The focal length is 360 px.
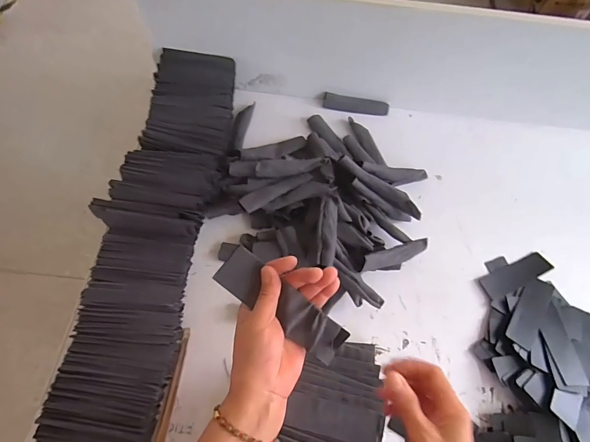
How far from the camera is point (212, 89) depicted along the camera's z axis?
0.80 metres

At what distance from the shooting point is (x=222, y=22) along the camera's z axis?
0.93 m

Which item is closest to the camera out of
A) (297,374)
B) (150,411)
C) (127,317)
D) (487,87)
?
(297,374)

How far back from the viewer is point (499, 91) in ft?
2.83

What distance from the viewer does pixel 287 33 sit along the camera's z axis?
0.97m

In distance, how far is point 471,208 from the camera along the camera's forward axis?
754mm

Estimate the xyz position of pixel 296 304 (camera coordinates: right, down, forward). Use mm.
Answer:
(2, 86, 367)

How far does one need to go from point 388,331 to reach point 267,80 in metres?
0.61

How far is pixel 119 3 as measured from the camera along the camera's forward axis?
6.993 ft

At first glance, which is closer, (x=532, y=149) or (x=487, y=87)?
(x=532, y=149)

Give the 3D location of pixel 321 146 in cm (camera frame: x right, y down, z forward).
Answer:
(5.8, -15.8, 76.1)

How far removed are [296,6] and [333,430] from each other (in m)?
0.96

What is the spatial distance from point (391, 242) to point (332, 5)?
26.26 inches

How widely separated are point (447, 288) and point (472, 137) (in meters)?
0.35

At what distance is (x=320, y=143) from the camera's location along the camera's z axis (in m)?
0.77

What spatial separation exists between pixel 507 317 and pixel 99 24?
2.48 m

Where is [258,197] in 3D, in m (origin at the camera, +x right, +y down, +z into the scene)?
(-0.067, -0.044, 0.669)

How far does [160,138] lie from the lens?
67.5 cm

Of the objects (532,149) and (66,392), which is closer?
(66,392)

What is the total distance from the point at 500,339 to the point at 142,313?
2.029 feet

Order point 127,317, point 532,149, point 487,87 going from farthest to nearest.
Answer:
point 487,87 → point 532,149 → point 127,317

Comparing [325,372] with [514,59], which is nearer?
[325,372]

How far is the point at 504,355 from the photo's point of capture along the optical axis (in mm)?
604
